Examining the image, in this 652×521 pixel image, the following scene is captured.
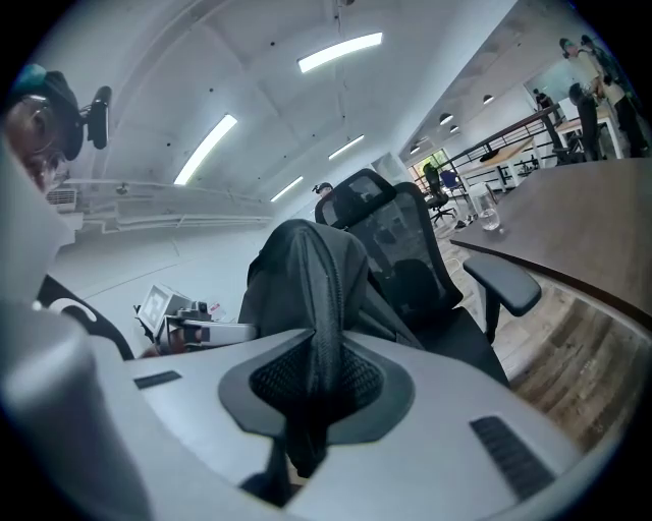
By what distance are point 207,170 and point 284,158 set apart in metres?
2.242

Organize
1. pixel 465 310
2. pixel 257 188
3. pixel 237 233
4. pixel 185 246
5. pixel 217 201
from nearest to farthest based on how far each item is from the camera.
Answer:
pixel 465 310
pixel 185 246
pixel 217 201
pixel 237 233
pixel 257 188

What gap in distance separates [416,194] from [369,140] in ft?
17.658

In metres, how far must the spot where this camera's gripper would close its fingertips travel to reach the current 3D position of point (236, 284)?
3.669

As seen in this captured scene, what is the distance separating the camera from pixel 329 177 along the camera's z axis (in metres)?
4.888

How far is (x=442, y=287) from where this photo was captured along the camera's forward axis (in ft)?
1.762

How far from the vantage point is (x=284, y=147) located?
3.619 metres

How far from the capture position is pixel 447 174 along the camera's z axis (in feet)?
9.335

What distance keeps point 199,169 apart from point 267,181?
2.384 m

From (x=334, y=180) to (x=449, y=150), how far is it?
161.86 inches

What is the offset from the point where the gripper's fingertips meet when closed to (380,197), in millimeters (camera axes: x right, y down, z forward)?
(221, -286, 461)

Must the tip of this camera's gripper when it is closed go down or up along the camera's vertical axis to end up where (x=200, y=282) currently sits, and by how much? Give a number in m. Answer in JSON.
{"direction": "down", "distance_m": 0.431}

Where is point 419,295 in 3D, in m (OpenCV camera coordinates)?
(0.394, 0.164, 0.585)

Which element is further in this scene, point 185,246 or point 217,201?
point 217,201

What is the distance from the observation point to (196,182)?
8.888 ft

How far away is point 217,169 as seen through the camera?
2.847 meters

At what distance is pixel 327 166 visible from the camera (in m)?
4.722

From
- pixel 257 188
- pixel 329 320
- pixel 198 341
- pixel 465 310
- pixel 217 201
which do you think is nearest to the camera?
pixel 329 320

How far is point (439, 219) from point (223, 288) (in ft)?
15.878

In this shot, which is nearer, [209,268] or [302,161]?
[209,268]

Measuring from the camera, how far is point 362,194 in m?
0.600

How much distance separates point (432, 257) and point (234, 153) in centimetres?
406.6

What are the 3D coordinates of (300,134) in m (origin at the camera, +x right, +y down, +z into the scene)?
(-0.701, -3.286, 3.476)

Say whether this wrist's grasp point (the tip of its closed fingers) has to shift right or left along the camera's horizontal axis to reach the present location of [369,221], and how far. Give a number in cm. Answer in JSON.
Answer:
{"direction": "right", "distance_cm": 19.0}

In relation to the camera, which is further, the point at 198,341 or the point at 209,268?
the point at 209,268

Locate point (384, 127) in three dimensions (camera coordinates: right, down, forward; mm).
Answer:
(1856, -4115, 3873)

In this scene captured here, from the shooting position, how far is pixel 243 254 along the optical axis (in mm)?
3785
